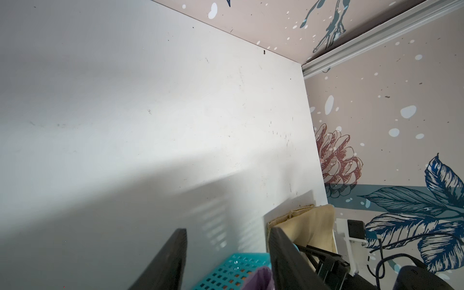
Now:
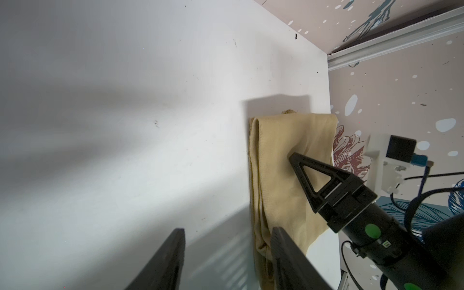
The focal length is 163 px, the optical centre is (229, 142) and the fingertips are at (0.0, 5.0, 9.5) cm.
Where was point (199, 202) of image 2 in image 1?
[181, 167]
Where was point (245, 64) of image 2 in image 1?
[216, 74]
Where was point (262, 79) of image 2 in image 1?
[232, 84]
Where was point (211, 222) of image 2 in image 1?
[191, 184]
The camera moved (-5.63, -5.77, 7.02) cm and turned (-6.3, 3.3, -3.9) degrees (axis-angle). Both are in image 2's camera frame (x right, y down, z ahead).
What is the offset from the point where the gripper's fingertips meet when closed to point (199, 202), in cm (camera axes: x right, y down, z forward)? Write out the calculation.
In image 1: (181, 167)
Lens distortion: small
With the camera's turn undone = (181, 167) rotated by (6.3, -3.3, 3.9) degrees = (170, 146)
Disparity in y = 146 - 202 = -56 px
Pixels from centre = 146 - 142 = 4 px
Depth = (focal length * move down - pixels from centre * move ahead) / disparity = (163 * (-5.77) - 4 * 7.02) / (-56) = (-940.51 - 28.08) / (-56) = -968.59 / (-56) = 17.3 cm
Right of the camera ~ -3.2 cm
Down from the camera ~ 6.0 cm
From the fingertips = (right, down, depth) - fingertips = (-3.2, 6.0, 17.3) - (0.0, 5.0, 9.5) = (-3.2, 1.0, 7.8) cm
Is that point where the fingertips would close? no
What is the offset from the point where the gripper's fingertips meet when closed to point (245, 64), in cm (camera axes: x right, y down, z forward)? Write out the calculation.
In image 1: (216, 74)
Lens distortion: small
With the camera's turn undone = (216, 74) rotated by (6.3, -3.3, 3.9) degrees = (211, 50)
Disparity in x = 211 - 245 = -34 px
Pixels from centre = 211 - 229 = -18 px
Depth = (focal length * move right - pixels from centre * move ahead) / disparity = (163 * (-5.63) - (-18) * 7.02) / (-34) = (-917.69 - (-126.36)) / (-34) = -791.33 / (-34) = 23.3 cm
Right of the camera ~ 2.2 cm
Down from the camera ~ -10.4 cm
From the fingertips = (right, down, depth) - fingertips = (2.2, -10.4, 23.3) - (0.0, 5.0, 9.5) = (2.2, -15.4, 13.8) cm
Is that point where the fingertips would close? no
